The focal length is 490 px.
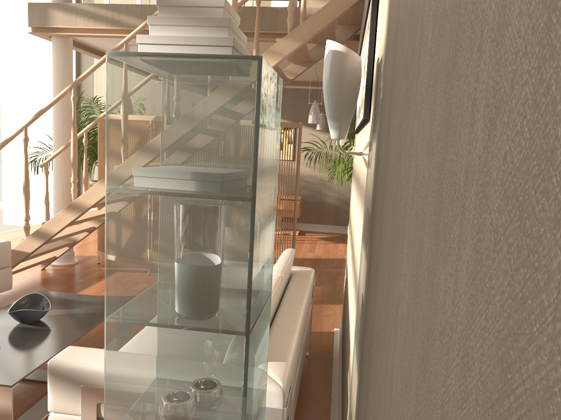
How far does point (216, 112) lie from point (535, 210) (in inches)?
37.1

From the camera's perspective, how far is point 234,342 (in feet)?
3.76

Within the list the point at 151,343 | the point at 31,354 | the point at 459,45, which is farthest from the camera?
the point at 31,354

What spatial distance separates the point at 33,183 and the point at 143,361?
720 cm

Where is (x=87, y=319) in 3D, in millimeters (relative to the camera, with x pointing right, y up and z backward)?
(-1177, -666, -2960)

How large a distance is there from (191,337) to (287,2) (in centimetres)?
648

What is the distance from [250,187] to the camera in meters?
1.10

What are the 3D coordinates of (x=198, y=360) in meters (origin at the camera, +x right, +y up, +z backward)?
(-0.20, -0.36, -1.16)

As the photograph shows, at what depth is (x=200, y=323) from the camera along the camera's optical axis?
1.15m

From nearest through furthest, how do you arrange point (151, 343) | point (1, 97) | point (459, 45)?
point (459, 45)
point (151, 343)
point (1, 97)

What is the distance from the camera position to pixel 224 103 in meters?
1.08

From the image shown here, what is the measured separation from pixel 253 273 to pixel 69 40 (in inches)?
191

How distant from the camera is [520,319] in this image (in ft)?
0.69

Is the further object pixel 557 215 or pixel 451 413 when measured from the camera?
pixel 451 413

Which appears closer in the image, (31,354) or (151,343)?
(151,343)

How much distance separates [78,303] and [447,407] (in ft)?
10.8

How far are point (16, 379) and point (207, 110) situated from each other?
71.1 inches

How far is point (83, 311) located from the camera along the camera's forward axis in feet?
10.1

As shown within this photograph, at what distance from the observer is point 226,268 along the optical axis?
1128mm

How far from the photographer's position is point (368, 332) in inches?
41.2

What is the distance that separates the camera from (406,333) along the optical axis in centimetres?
52

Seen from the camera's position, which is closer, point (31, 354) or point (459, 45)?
point (459, 45)

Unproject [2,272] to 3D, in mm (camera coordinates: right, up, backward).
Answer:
(-2111, -476, -3689)
